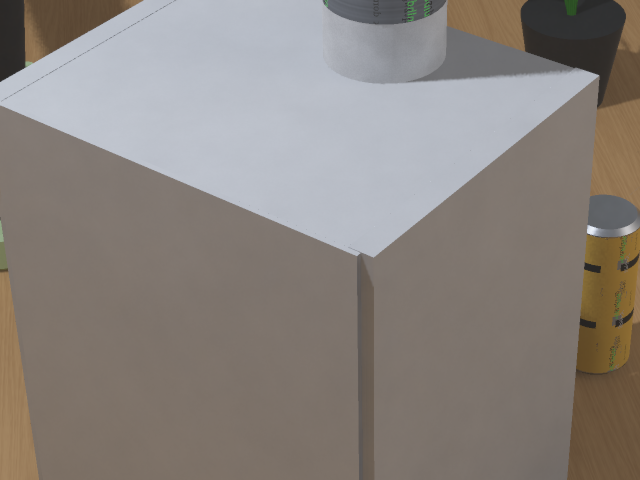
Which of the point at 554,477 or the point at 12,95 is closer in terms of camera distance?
the point at 12,95

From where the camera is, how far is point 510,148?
3.329ft

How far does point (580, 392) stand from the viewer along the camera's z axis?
1.344m

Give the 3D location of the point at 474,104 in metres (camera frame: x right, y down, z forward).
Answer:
(0.091, -0.080, 1.054)

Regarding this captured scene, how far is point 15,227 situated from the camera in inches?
43.94

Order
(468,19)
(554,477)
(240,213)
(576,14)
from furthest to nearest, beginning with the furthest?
1. (468,19)
2. (576,14)
3. (554,477)
4. (240,213)

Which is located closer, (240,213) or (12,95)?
(240,213)

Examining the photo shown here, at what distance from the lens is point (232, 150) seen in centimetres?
101.8

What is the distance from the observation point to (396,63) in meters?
1.068

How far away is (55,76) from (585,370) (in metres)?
0.489

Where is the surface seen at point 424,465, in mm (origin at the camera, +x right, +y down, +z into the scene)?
(62, 134, 1066)

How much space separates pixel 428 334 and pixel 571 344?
0.206 meters

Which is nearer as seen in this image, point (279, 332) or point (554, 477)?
point (279, 332)

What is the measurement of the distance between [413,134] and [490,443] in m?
0.224

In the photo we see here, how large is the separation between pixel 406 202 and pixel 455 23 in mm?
877

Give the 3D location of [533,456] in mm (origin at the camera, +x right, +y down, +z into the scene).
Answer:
(143, 145, 1201)

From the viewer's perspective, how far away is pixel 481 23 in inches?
71.61

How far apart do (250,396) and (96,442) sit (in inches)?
6.81

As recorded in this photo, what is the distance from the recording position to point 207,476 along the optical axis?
1.116 metres

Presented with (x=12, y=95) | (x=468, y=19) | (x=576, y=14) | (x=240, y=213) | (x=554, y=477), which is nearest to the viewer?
(x=240, y=213)

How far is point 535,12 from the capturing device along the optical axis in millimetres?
1652

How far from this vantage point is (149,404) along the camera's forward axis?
1118 millimetres

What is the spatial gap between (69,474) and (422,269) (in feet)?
1.182
